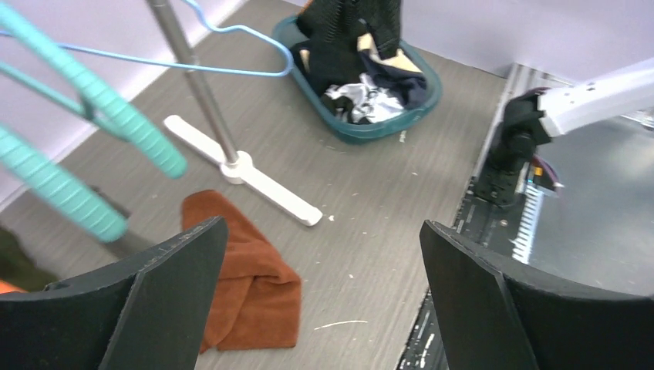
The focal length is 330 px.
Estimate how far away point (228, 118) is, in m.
0.692
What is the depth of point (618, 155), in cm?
66.9
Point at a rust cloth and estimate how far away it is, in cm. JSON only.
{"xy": [253, 321], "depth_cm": 47.7}
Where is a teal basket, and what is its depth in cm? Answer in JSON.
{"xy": [355, 134], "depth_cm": 58.6}
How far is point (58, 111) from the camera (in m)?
0.626
